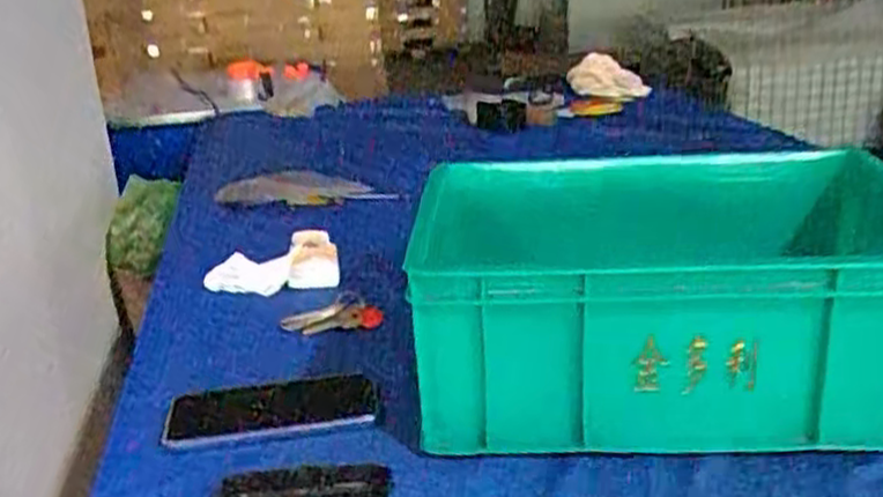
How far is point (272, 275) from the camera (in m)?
0.960
